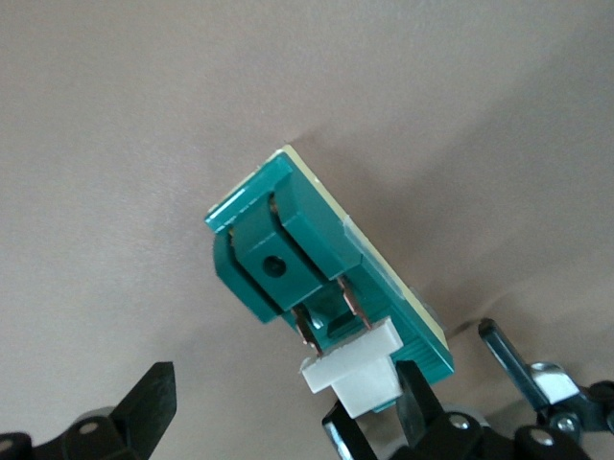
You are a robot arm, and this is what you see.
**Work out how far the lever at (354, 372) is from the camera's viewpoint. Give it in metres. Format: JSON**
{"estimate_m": 0.141}

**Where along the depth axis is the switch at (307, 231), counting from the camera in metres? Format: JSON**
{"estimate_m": 0.119}

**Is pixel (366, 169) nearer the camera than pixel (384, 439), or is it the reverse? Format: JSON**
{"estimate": "pixel (366, 169)"}

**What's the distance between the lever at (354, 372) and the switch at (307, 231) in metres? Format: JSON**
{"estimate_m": 0.060}

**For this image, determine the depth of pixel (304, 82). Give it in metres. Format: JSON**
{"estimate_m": 0.149}

